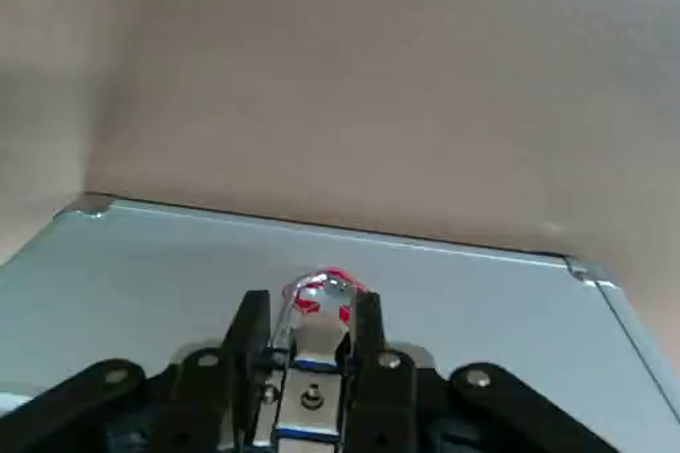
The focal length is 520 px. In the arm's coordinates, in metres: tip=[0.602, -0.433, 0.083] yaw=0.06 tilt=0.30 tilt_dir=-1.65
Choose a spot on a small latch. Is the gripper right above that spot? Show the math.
Small latch: pixel (320, 301)
Where the gripper would land: (315, 310)
Gap right in the picture ~ -0.001 m
Gap up in the picture ~ -0.011 m
Picture right, in the arm's axes = (cos(yaw), sin(yaw)) = (cos(0.06), sin(0.06)) = (0.998, 0.060)
Picture up, in the arm's axes = (-sin(yaw), cos(yaw)) = (-0.060, 0.998)
Move = gap right * picture right + gap up * picture up = -0.001 * (0.998, 0.060) + (-0.011) * (-0.060, 0.998) = (0.000, -0.011) m
Target = tip + move = (0.602, -0.433) + (0.000, -0.011) = (0.602, -0.444) m
Distance to move = sqrt(0.000**2 + (-0.011)**2) = 0.011 m
Lined up (within 0.02 m)? 0.011 < 0.02, so yes
